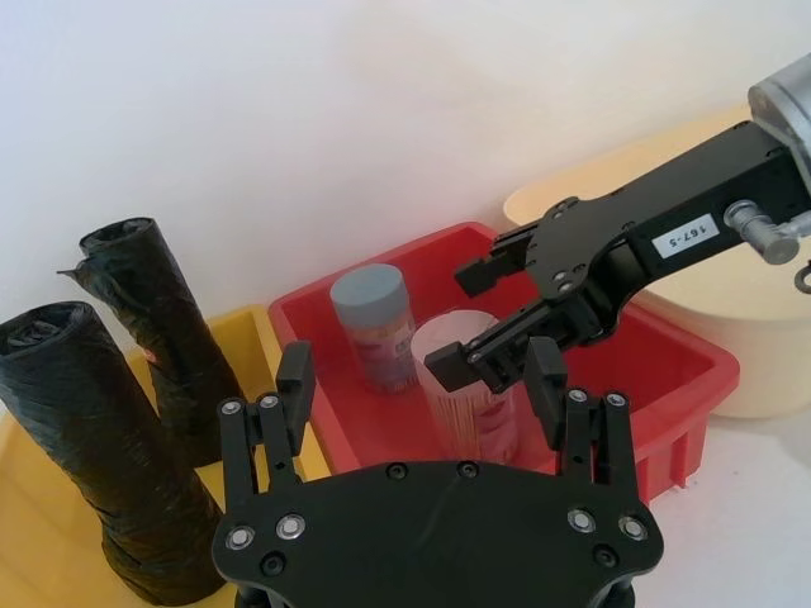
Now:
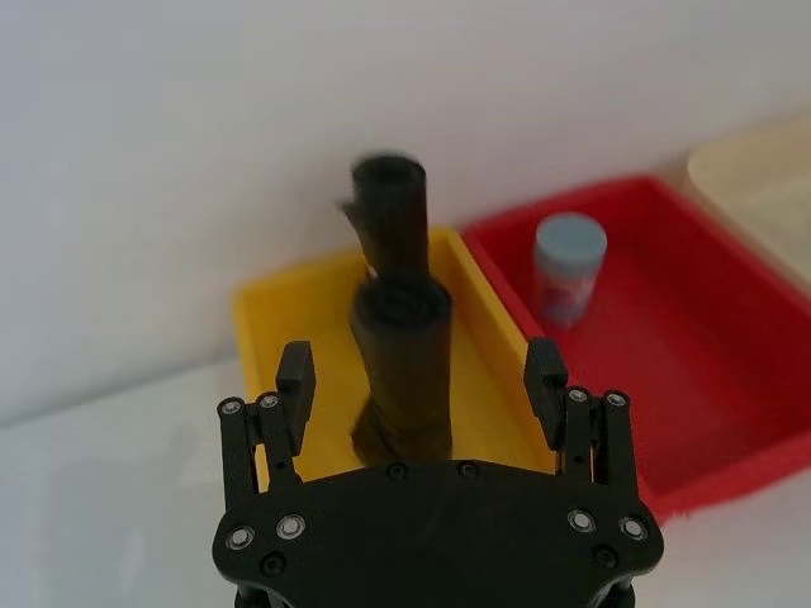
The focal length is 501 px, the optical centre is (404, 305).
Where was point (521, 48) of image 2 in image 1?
[274, 117]
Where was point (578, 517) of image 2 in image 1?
on the gripper
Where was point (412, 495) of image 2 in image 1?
on the gripper
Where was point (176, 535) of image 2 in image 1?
out of view
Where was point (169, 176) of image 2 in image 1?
out of view
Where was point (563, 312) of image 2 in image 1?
[382, 371]
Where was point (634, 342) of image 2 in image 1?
hidden
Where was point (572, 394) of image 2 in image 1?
on the gripper
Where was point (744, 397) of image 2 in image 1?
hidden
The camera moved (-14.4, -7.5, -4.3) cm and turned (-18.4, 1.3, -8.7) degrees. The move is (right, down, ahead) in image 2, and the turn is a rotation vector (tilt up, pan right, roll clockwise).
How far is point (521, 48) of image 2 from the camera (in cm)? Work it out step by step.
In image 1: (274, 117)
Lens distortion: small
Corrected for the turn = (274, 117) rotated by (18.4, -1.3, 8.7) degrees = (283, -126)
Disparity in x = 283 - 521 = -238 px
Pixels from centre = 283 - 404 = -121 px
Depth = (focal length * move right - pixels from centre * move ahead) / disparity = (501 * (-14.4) - (-121) * (-4.3)) / (-238) = (-7214.4 - 520.3) / (-238) = -7734.7 / (-238) = 32.5 cm
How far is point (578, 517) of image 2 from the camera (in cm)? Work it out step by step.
In image 1: it moves with the camera, so can't triangulate
Depth ~ 10.2 cm
